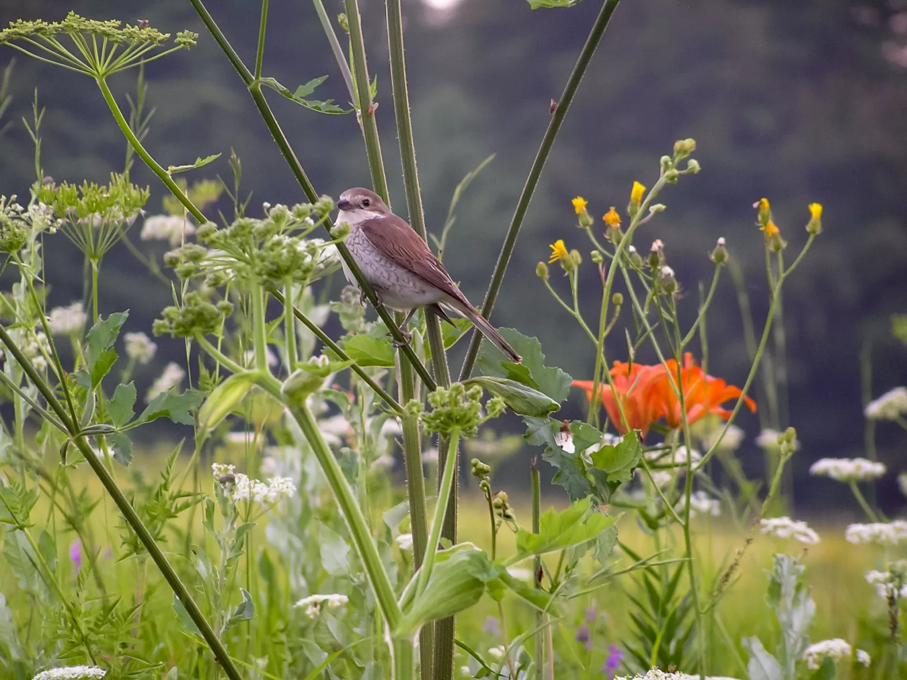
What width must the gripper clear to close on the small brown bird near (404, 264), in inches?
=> approximately 2.3 in
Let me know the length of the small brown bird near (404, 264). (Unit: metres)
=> approximately 0.197 m
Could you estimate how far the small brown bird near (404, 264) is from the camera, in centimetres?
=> approximately 106.2 cm
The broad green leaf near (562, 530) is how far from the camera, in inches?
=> approximately 30.9 in
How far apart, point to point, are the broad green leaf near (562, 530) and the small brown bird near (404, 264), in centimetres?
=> approximately 34.3 cm
